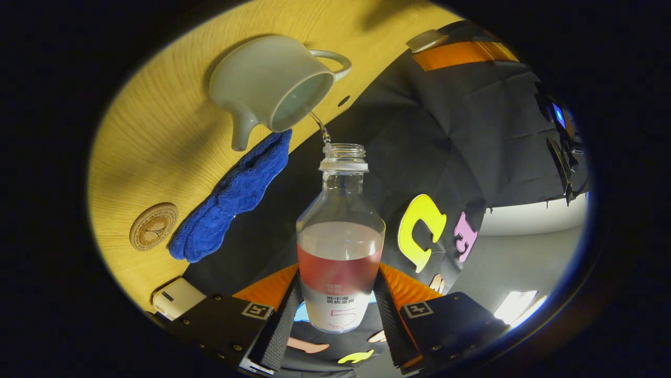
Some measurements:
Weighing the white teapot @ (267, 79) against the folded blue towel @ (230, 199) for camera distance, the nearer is the white teapot.
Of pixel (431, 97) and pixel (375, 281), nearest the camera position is pixel (375, 281).
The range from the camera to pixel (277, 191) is 48 centimeters.
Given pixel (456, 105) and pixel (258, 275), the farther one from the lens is pixel (456, 105).
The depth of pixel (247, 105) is 8 centimeters.
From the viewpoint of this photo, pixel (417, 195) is 67 centimeters away.
